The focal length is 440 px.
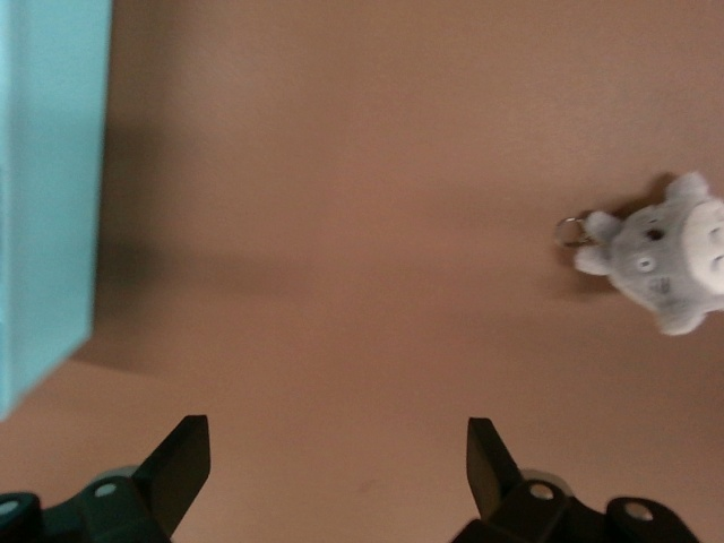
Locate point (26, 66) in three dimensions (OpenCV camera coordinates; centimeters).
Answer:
(-18.1, -11.2, 23.3)

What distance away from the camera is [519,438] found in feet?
1.31

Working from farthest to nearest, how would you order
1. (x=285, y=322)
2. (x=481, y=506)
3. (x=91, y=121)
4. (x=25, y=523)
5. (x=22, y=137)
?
(x=285, y=322)
(x=91, y=121)
(x=22, y=137)
(x=481, y=506)
(x=25, y=523)

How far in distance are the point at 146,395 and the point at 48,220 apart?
0.18 meters

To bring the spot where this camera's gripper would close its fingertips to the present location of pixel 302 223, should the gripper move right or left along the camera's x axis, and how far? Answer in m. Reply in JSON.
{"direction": "left", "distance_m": 0.039}

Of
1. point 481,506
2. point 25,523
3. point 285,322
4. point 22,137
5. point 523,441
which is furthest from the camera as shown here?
point 523,441

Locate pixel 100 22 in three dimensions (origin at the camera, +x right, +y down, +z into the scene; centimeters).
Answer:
(-17.5, -16.8, 28.7)

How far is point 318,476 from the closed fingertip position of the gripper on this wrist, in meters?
0.28

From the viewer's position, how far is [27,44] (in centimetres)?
23.1

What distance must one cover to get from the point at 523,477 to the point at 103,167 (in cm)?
34.9

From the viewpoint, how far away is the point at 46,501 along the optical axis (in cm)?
42.7

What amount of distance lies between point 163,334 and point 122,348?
0.04m

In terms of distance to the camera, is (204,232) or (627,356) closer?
(204,232)

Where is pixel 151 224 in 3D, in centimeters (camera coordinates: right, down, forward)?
(-16.9, -4.1, 34.3)

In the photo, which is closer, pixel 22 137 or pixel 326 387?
pixel 22 137

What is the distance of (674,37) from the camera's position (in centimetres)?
29.9

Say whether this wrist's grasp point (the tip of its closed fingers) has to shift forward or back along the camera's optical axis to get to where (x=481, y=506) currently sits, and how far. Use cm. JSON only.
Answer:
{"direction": "back", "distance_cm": 3.2}

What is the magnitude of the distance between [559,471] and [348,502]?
0.668 feet

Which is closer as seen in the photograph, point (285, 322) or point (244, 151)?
point (244, 151)

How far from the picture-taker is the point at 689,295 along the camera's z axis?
27.0 centimetres

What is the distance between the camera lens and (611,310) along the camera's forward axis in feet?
1.19

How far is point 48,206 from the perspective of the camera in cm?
27.6

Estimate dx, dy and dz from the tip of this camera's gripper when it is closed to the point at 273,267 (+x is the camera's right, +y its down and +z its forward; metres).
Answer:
(-0.064, -0.069, 0.189)

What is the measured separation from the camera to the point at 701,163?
32.5 cm

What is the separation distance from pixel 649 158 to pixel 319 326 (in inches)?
11.23

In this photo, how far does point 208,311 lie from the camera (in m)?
0.36

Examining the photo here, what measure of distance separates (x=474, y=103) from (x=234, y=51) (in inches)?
6.83
